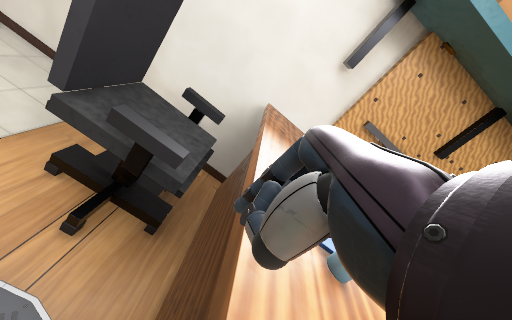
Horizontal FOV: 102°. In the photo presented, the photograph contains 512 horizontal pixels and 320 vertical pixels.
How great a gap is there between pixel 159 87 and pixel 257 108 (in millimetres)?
806

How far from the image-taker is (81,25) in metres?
0.649

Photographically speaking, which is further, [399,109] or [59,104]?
[399,109]

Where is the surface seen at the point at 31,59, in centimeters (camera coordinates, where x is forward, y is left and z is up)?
(150.1, 162.4, 72.7)

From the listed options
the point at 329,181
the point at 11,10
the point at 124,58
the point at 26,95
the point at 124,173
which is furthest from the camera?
the point at 11,10

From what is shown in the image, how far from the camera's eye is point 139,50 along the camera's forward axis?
0.965 meters

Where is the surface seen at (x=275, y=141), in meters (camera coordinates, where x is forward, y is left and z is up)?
(0.901, -0.085, 0.080)

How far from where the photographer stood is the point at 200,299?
645mm

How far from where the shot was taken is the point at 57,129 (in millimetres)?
1253

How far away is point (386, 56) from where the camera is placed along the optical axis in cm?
144.1

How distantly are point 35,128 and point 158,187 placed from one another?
727 millimetres

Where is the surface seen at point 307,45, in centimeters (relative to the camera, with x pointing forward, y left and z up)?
(145.6, -36.1, 80.3)

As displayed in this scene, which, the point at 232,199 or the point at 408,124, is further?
the point at 408,124

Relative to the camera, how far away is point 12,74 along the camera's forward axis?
1.308m

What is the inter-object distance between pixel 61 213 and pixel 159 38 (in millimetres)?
957

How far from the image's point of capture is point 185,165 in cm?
92.2

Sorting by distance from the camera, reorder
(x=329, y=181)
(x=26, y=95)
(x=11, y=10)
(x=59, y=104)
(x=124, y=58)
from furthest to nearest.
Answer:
(x=11, y=10) > (x=26, y=95) > (x=124, y=58) > (x=59, y=104) > (x=329, y=181)

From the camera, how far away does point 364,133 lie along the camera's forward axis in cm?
159.5

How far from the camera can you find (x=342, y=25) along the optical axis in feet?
4.560

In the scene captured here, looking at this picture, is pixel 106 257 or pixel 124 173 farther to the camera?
pixel 124 173

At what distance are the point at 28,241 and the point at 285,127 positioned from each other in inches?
50.94

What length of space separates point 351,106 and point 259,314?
5.280 ft

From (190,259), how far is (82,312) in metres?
0.424
